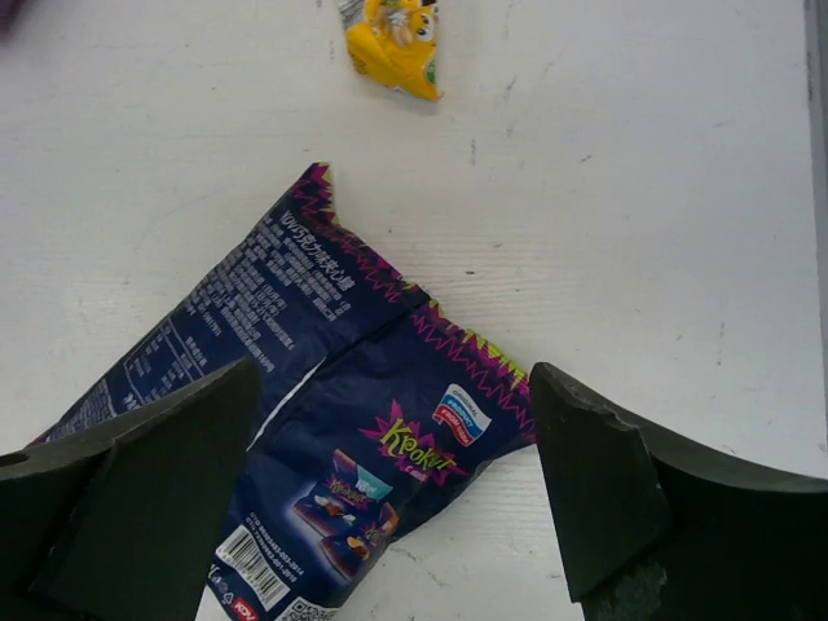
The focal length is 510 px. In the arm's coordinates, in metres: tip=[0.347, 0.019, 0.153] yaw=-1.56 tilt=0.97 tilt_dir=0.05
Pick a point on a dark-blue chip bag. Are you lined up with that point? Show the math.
Dark-blue chip bag: pixel (423, 401)
Where the gripper would land if lowered straight down: (413, 370)
Gap right in the image ≈ 0.005 m
Gap up in the image ≈ -0.014 m
Image right, in the arm's axes = (cos(yaw), sin(yaw)) = (cos(-1.56), sin(-1.56)) = (0.011, -1.000)
Image up, in the arm's axes = (-sin(yaw), cos(yaw)) = (1.000, 0.011)
Move = gap right · image right + gap up · image up = 0.005 · (0.011, -1.000) + (-0.014) · (1.000, 0.011) = (-0.014, -0.005) m
New position = tip + move = (0.347, 0.019) + (-0.014, -0.005) = (0.333, 0.014) m
Distance to move = √((-0.014)² + (-0.005)²) = 0.015 m
Lined up (within 0.02 m)? 0.015 < 0.02, so yes
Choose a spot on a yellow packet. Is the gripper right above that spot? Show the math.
Yellow packet: pixel (390, 32)
Where the gripper would land if lowered straight down: (413, 370)
Gap right in the image ≈ -0.015 m
Gap up in the image ≈ 0.176 m
Image right, in the arm's axes = (cos(yaw), sin(yaw)) = (cos(-1.56), sin(-1.56)) = (0.011, -1.000)
Image up, in the arm's axes = (-sin(yaw), cos(yaw)) = (1.000, 0.011)
Move = gap right · image right + gap up · image up = -0.015 · (0.011, -1.000) + 0.176 · (1.000, 0.011) = (0.176, 0.017) m
New position = tip + move = (0.347, 0.019) + (0.176, 0.017) = (0.523, 0.036) m
Distance to move = √(0.176² + 0.017²) = 0.177 m
Lined up (within 0.02 m)? 0.177 ≥ 0.02, so no
